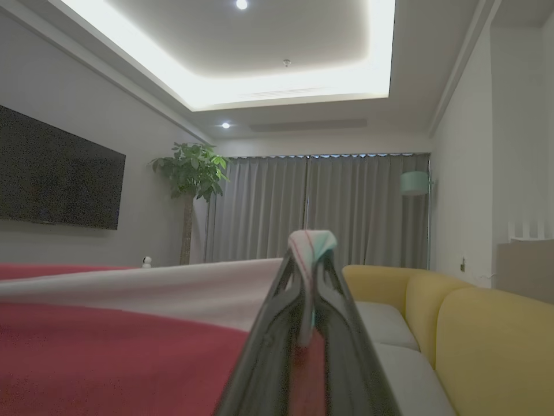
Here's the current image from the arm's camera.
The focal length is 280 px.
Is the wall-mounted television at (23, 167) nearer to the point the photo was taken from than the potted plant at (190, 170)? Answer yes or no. yes
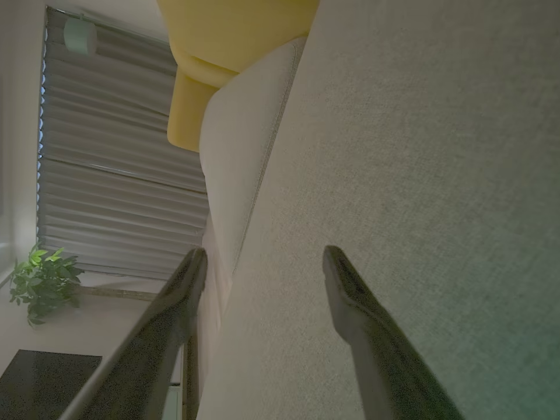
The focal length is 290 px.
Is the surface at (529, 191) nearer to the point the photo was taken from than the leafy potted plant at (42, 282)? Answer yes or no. yes
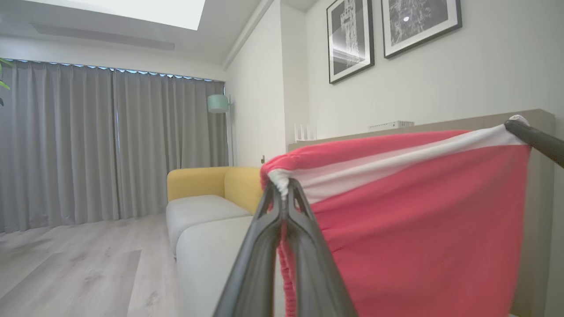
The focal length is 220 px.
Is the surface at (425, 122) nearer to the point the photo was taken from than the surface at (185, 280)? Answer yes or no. no
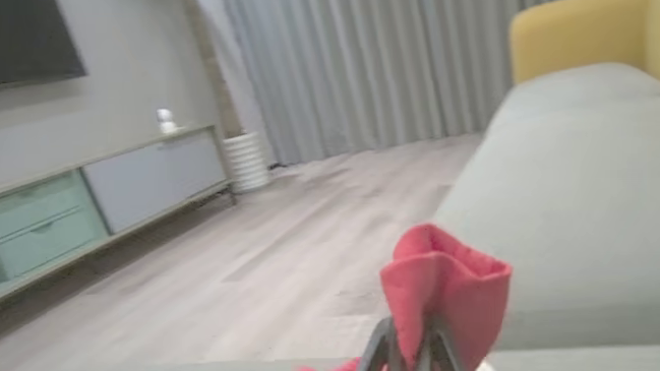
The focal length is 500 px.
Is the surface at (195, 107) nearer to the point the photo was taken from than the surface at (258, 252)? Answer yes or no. no
